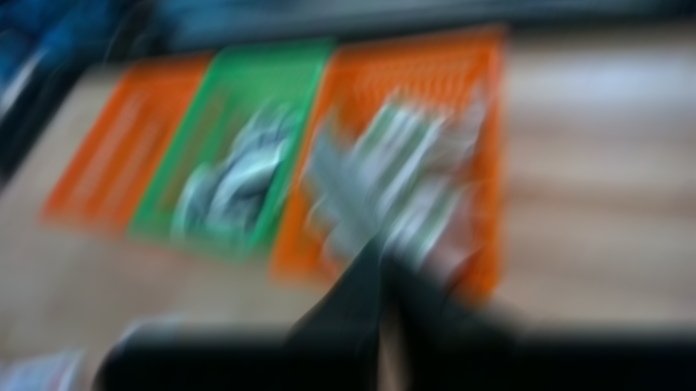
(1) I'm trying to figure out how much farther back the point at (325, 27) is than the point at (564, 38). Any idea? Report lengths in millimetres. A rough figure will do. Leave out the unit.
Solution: 75
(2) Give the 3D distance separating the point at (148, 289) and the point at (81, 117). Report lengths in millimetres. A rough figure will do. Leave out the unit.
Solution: 299
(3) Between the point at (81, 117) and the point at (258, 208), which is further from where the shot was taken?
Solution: point at (81, 117)
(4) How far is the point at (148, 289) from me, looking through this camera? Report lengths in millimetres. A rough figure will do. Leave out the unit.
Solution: 284
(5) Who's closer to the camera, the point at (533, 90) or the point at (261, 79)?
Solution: point at (533, 90)
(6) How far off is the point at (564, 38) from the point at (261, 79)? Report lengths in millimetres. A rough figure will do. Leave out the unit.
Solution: 230
